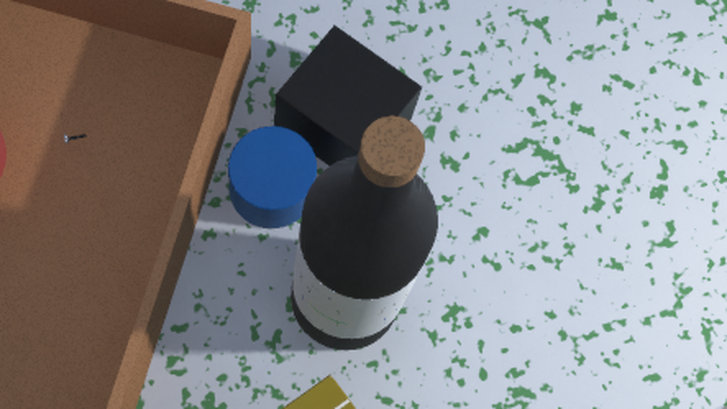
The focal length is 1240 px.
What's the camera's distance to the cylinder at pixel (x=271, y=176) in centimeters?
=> 84.9 centimeters
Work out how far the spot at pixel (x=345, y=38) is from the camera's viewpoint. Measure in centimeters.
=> 87.1 centimeters
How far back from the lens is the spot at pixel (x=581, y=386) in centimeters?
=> 87.1 centimeters
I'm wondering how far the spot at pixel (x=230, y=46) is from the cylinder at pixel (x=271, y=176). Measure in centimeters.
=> 9.3 centimeters
